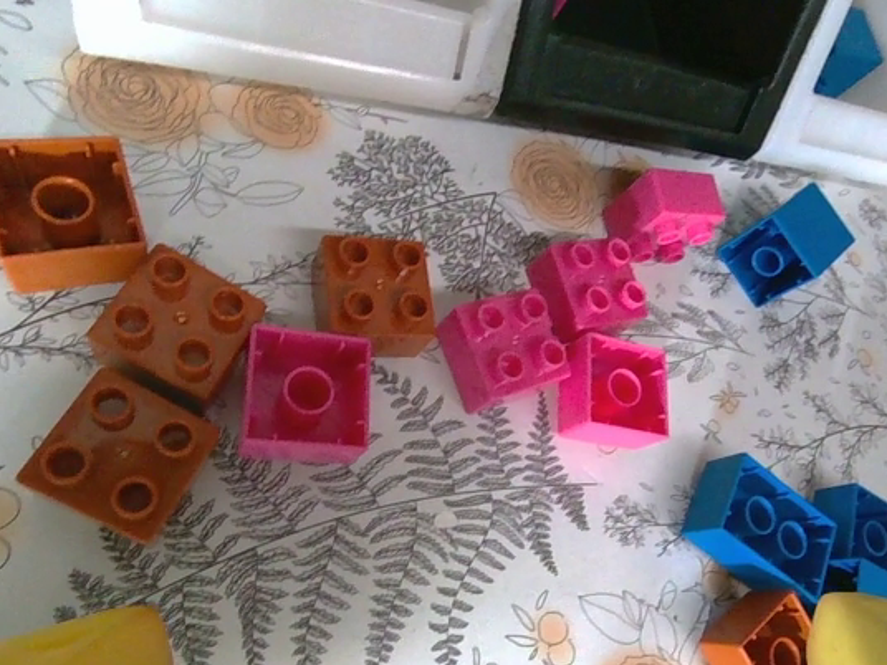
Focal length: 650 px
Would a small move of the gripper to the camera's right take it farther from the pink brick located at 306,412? yes
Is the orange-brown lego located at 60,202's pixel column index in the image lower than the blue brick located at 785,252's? yes
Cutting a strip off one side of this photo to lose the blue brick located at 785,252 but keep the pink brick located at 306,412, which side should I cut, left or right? right
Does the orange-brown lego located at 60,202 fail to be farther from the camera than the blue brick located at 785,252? yes
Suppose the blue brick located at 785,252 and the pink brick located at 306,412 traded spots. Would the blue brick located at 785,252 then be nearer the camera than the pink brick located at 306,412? yes
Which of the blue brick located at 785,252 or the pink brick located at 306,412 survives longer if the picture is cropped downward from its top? the pink brick
